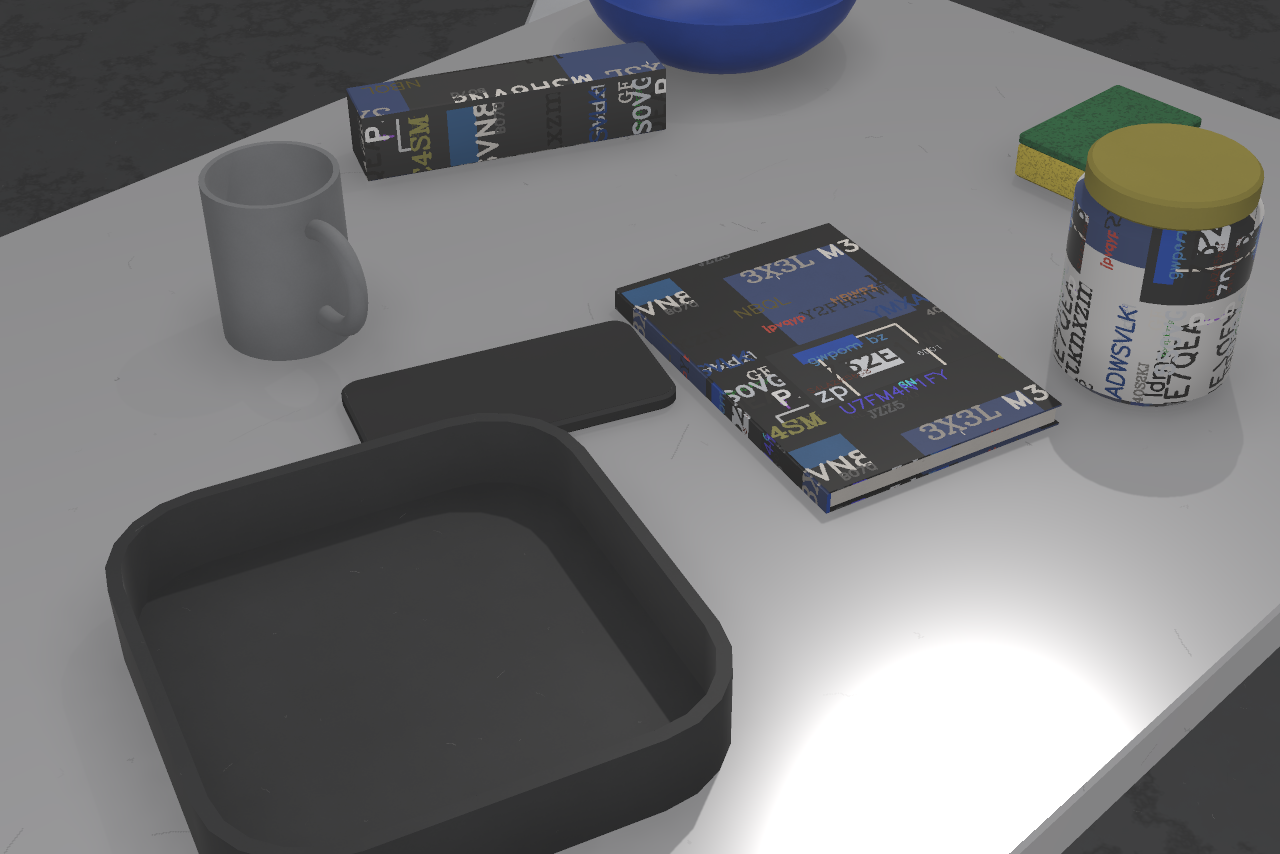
### Estimate depth: the box at (506,109).
(A) 107.6 cm
(B) 52.2 cm
(C) 25.3 cm
A

### depth from camera for the mug at (281,250)
(A) 353.6 cm
(B) 177.3 cm
(C) 88.9 cm
(D) 705.1 cm
C

### So how far away from us is the tray at (420,650) in this picture?
(A) 24.1 cm
(B) 75.3 cm
(C) 42.6 cm
B

### For this image, determine the depth of the book at (834,364).
(A) 89.9 cm
(B) 182.6 cm
(C) 44.3 cm
A

### What's the range from the camera to the surface at (853,799)?
(A) 69.1 cm
(B) 31.2 cm
(C) 46.4 cm
(D) 103.0 cm
A

